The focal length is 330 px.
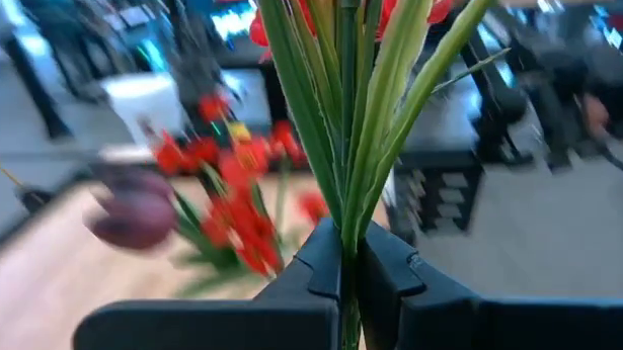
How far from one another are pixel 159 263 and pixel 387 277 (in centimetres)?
57.4

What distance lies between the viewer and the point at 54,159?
249.3cm

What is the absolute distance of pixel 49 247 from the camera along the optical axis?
0.61 m

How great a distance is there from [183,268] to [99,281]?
0.446 feet

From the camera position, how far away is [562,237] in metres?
1.56

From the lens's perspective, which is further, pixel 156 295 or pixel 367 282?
pixel 156 295

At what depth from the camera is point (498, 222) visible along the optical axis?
168.2cm

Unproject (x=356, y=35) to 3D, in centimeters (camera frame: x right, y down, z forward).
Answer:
(1.2, -3.7, 8.8)

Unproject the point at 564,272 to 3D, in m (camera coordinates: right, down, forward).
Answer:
(1.097, 0.423, 1.404)

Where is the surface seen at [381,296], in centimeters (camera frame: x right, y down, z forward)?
(1.4, 2.4, 6.5)

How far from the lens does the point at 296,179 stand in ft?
2.40

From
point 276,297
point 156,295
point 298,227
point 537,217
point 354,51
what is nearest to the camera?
point 276,297

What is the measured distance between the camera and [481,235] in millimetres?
1616

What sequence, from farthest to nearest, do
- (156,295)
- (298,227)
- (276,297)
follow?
(298,227) → (156,295) → (276,297)

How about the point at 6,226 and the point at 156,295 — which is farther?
the point at 6,226

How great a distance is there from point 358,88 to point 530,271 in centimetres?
169.7

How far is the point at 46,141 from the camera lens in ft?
8.84

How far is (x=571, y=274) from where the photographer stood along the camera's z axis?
4.565 ft

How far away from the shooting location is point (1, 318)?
484 millimetres

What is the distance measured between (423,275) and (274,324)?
4.0 cm

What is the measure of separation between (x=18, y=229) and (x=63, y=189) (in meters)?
0.13

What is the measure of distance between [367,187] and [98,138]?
3.13 meters

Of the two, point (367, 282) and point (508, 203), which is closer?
point (367, 282)
